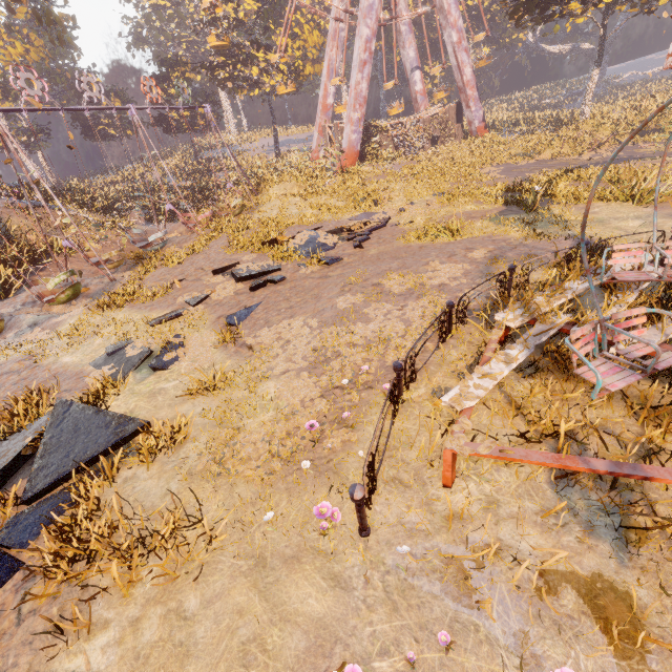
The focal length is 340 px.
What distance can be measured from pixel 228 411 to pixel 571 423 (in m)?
4.97

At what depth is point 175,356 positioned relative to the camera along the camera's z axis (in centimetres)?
778

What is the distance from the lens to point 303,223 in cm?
1733

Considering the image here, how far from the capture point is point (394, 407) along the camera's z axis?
472 cm

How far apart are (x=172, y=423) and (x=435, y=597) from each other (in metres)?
4.85

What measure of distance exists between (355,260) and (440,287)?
409 centimetres

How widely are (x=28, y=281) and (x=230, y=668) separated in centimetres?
1515

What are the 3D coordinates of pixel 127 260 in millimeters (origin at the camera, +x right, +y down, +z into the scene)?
(-10158, -3659, 16375)

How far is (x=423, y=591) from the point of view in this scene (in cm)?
308

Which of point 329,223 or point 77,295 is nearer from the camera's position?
point 77,295

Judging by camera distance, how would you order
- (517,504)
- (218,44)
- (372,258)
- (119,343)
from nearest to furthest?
(517,504)
(119,343)
(372,258)
(218,44)

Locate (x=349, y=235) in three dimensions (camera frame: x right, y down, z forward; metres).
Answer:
(0.55, -4.17, 13.97)

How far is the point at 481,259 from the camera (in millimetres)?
9211

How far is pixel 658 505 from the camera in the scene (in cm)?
339

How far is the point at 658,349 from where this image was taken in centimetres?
299

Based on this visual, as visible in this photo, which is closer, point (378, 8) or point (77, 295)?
point (77, 295)

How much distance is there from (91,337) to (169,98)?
4514 centimetres

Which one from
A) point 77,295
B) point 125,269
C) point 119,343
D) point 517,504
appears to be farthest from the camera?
point 125,269

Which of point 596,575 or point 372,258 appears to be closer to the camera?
point 596,575

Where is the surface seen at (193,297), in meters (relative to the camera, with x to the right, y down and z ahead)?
(-4.53, -1.22, 10.70)

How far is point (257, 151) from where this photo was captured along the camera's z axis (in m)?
50.8

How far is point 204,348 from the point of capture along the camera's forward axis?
805 centimetres

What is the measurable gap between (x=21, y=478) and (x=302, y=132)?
76.0 metres
